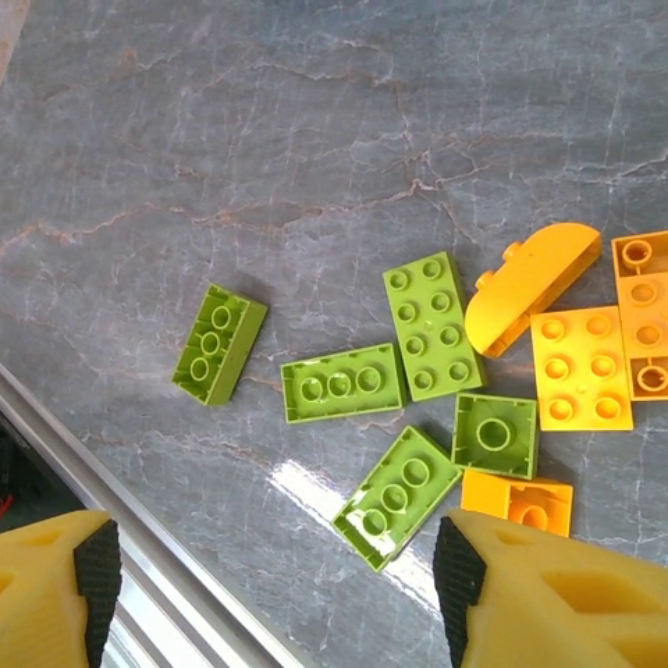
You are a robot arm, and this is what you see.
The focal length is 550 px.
To reach the green brick seen at column 415, row 476, the orange lego seen at column 542, row 265 would have to move horizontally in the image, toward the left.
The way the orange lego seen at column 542, row 265 must go, vertically in the frame, to land at the green brick seen at column 415, row 476 is down.
